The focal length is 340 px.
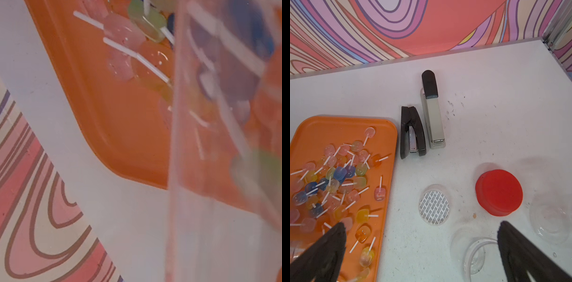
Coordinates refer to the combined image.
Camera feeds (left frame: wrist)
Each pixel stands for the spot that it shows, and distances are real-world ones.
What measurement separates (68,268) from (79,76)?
26.6cm

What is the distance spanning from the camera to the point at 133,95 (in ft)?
0.826

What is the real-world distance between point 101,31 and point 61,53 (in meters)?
0.055

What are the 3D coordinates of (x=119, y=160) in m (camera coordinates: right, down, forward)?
(-0.014, 0.015, 0.308)

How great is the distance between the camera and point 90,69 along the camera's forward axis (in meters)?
0.280

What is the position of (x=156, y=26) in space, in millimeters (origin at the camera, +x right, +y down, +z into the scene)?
(10, -56, 196)

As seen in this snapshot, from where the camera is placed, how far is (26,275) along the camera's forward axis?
18.15 inches

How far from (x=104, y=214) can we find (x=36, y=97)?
0.125m

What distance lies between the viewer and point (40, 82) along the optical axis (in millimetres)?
363

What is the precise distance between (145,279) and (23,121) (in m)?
0.218

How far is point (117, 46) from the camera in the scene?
235 mm

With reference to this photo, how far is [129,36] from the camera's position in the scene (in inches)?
8.71

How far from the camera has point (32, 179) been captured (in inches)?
18.63

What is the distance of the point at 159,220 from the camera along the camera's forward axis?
316mm

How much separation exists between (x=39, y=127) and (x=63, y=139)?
42mm

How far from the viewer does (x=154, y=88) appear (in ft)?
0.739

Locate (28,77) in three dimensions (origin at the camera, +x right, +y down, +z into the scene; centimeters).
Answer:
(-9.1, -5.2, 37.7)
